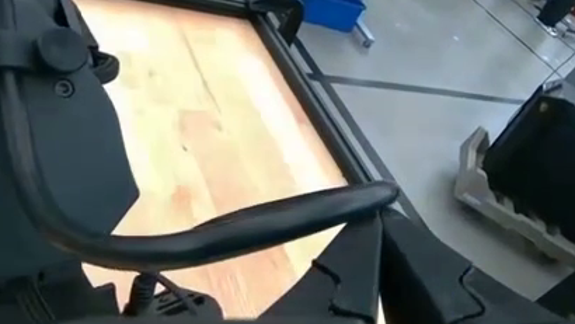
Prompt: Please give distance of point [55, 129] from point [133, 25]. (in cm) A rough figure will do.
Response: It's about 44 centimeters.

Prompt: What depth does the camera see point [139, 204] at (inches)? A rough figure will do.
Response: That's 15 inches.

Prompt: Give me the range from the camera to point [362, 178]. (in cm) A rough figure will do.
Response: That's 48 centimeters.

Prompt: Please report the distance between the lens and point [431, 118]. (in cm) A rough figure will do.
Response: It's 255 centimeters away.

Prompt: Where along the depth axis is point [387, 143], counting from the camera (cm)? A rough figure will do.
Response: The depth is 217 centimeters.

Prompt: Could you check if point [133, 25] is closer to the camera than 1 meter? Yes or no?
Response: Yes

